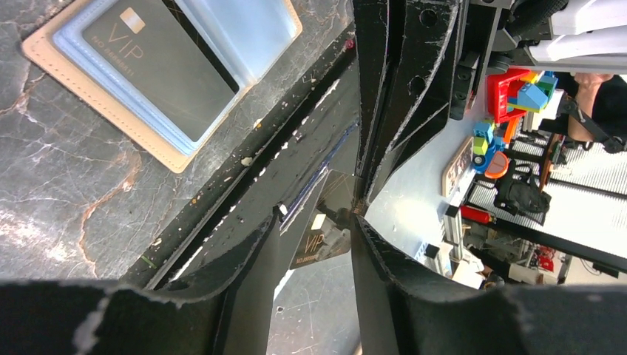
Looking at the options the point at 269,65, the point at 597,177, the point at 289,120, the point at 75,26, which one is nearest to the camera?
the point at 75,26

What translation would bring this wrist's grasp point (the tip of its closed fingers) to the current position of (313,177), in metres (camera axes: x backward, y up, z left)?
(-0.192, 0.020, 0.004)

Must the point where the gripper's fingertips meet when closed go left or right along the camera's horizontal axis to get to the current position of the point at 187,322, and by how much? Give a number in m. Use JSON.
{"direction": "left", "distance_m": 0.016}

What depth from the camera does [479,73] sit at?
185 mm

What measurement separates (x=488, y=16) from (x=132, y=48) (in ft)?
0.616

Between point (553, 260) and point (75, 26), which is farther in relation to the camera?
point (553, 260)

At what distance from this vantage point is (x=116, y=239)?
207 mm

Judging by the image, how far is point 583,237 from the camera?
10.984ft

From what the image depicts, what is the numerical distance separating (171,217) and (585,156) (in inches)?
190.27

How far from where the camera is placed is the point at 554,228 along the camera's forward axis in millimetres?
3516

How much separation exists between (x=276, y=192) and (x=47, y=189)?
17.1cm

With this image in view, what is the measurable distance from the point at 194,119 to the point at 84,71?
0.213 ft

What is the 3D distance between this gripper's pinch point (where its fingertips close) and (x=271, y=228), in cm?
3.4

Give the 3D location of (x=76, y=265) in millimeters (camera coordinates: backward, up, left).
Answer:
(-193, -52, 148)

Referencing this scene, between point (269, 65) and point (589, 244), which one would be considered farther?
point (589, 244)

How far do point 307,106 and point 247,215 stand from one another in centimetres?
11.9

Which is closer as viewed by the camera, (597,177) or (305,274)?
(305,274)

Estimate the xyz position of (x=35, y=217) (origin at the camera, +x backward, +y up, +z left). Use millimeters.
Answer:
(-171, -20, 153)

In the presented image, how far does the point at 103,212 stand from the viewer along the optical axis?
0.644ft

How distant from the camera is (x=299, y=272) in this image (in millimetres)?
367

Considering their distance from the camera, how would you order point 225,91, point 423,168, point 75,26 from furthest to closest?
1. point 423,168
2. point 225,91
3. point 75,26

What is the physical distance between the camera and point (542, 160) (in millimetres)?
3257

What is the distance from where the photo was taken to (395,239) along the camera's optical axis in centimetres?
56.3

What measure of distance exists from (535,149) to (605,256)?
1.260 meters

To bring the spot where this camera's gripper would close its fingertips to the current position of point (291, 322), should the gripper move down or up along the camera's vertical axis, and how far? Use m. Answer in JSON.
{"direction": "down", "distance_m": 0.155}

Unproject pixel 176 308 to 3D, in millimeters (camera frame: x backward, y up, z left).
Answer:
(-41, -17, 18)

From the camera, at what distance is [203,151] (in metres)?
0.238
